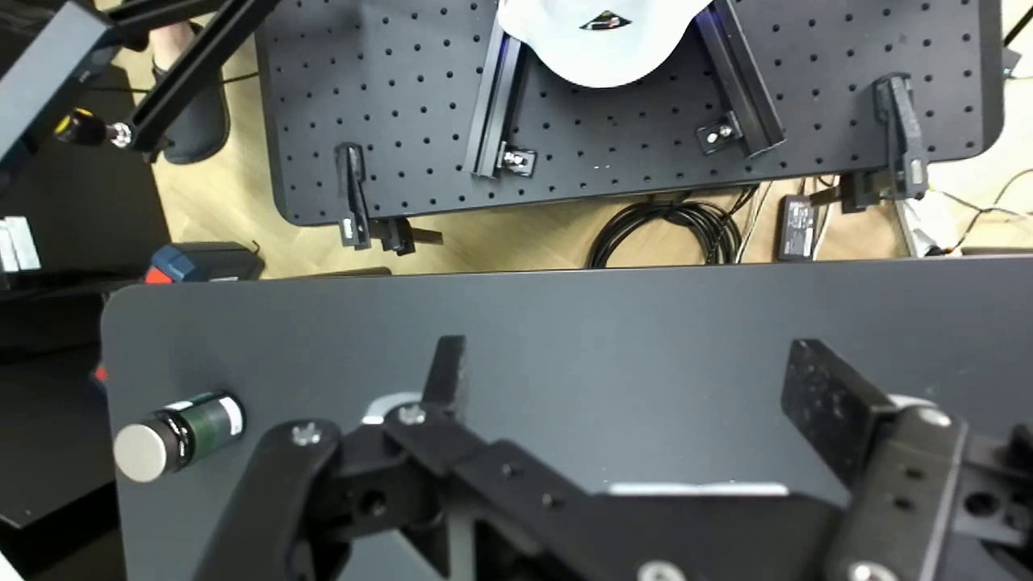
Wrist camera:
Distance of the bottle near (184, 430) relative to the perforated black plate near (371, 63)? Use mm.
About 408 millimeters apart.
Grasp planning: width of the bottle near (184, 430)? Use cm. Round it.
Somewhere near 6 centimeters.
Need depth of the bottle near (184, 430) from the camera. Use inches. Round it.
Close to 23 inches.
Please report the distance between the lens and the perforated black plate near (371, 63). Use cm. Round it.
I'd say 60 centimeters.
